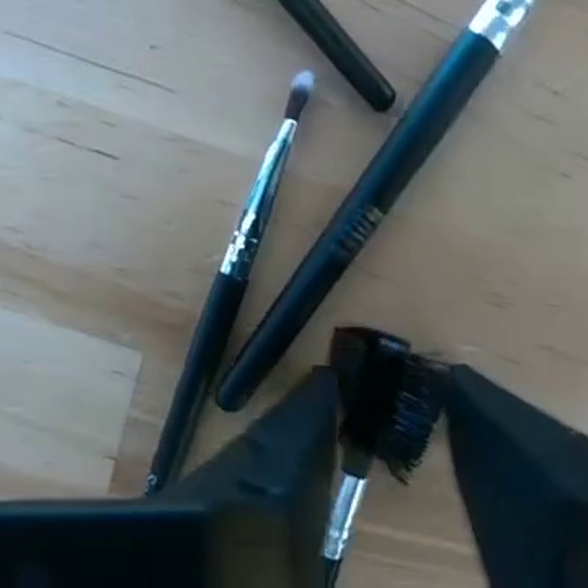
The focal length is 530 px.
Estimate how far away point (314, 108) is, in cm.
8.0
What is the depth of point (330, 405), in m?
0.086
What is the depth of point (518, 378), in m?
0.091
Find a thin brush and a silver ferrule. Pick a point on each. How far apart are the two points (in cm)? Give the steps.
Thin brush: at (224, 301), depth ≈ 8.4 cm
Silver ferrule: at (249, 231), depth ≈ 8.3 cm
Gap in the image plane ≈ 1.2 cm
Depth gap = 8.4 - 8.3 = 0.1 cm
Total distance = sqrt(gap in the image plane^2 + depth gap^2) = sqrt(1.2^2 + 0.1^2) = 1.2 cm
